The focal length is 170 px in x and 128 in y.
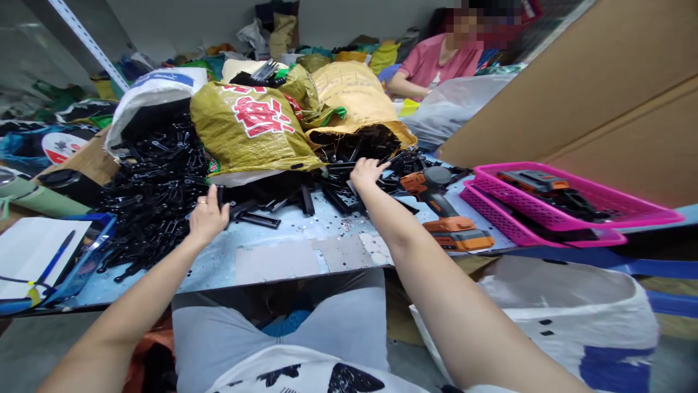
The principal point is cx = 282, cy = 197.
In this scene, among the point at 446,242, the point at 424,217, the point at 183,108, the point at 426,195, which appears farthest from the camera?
the point at 183,108

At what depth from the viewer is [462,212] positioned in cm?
53.0

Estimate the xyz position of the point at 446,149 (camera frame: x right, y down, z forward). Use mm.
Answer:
(652, -251, 686)

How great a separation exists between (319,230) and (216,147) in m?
0.425

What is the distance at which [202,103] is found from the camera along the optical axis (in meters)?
0.447

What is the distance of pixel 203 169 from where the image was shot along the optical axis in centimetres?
57.6

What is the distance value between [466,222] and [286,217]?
16.03 inches

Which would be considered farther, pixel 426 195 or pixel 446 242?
pixel 426 195

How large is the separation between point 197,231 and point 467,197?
2.604 ft

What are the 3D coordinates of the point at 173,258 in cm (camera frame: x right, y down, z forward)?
(-19.7, 14.9, 31.3)

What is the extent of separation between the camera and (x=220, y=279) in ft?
1.334

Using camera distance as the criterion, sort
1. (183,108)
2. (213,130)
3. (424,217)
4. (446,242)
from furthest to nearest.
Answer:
(183,108) → (424,217) → (213,130) → (446,242)

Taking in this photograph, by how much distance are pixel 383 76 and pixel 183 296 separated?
7.248 ft

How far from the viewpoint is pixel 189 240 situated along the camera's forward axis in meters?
0.338

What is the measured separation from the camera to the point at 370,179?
0.456 meters

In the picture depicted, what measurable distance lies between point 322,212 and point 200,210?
0.346m

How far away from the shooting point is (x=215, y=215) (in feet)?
1.187

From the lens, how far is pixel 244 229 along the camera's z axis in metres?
0.508

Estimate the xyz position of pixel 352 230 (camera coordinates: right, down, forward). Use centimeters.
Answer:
(19.9, 12.5, 48.9)

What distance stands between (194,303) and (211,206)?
36.4 centimetres

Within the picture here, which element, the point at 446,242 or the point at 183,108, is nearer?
the point at 446,242

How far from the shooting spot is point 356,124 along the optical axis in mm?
564

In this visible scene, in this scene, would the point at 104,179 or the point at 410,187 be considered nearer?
the point at 410,187
